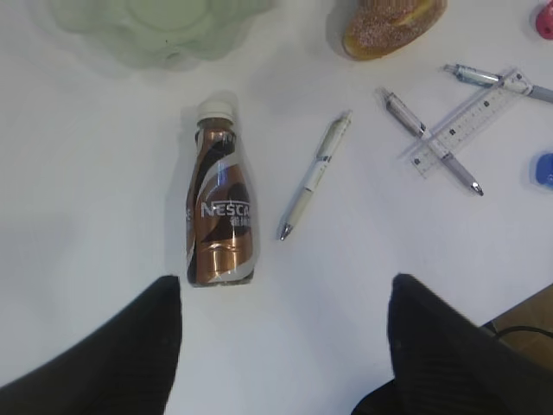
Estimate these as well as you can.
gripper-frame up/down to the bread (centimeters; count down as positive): -8
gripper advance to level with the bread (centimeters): 33
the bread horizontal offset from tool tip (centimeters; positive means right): +10
